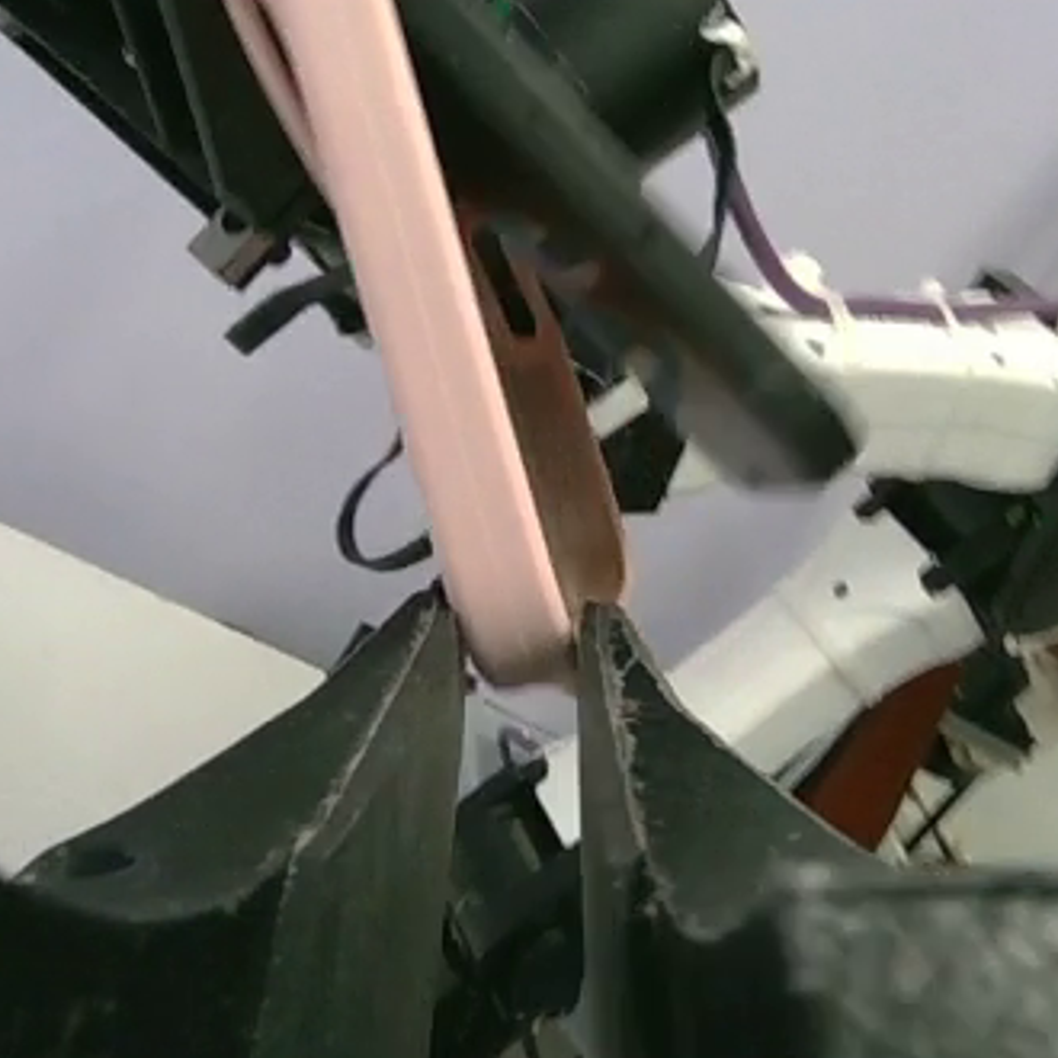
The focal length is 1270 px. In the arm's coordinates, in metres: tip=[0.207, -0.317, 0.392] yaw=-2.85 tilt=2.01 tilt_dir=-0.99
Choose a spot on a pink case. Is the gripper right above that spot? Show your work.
Pink case: pixel (530, 546)
Going straight down, the gripper lands at: (512, 624)
Error right in the image ~ -0.004 m
Error up in the image ~ -0.007 m (measured in the arm's xy plane; from this camera angle, the point appears above the landing spot)
Image right, in the arm's axes = (cos(yaw), sin(yaw)) = (cos(-2.85), sin(-2.85)) = (-0.958, -0.287)
Image up, in the arm's axes = (-sin(yaw), cos(yaw)) = (0.287, -0.958)
Move = error right * image right + error up * image up = -0.004 * (-0.958, -0.287) + (-0.007) * (0.287, -0.958) = (0.002, 0.008) m
Target = tip + move = (0.207, -0.317) + (0.002, 0.008) = (0.209, -0.309) m
Length of the move = sqrt(0.002**2 + 0.008**2) = 0.008 m
Lined up (within 0.02 m)? 0.008 < 0.02, so yes
